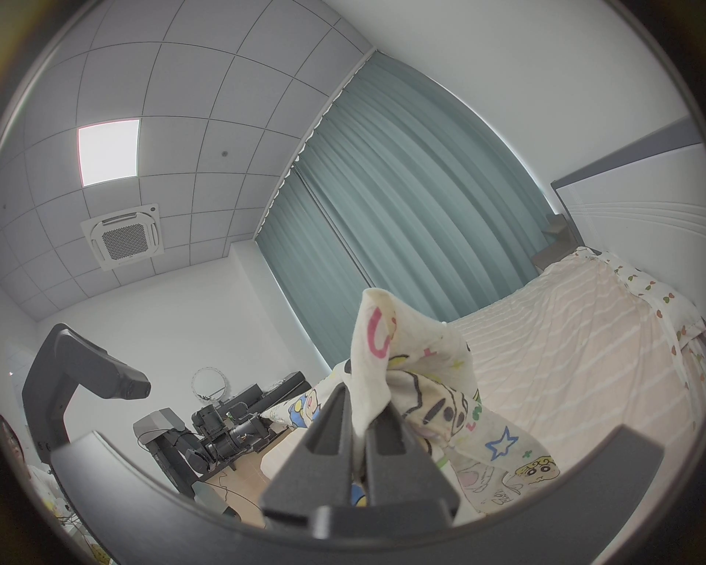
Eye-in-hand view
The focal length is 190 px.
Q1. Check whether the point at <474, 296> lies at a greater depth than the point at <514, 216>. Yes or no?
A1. Yes.

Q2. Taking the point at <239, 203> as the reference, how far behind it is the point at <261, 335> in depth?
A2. 0.55 metres.

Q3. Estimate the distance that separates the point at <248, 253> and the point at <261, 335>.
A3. 1.42 metres.

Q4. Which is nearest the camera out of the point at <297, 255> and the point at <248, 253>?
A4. The point at <297, 255>.

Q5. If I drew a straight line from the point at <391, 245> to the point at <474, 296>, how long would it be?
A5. 0.89 metres.

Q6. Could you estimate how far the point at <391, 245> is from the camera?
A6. 1.78 metres.

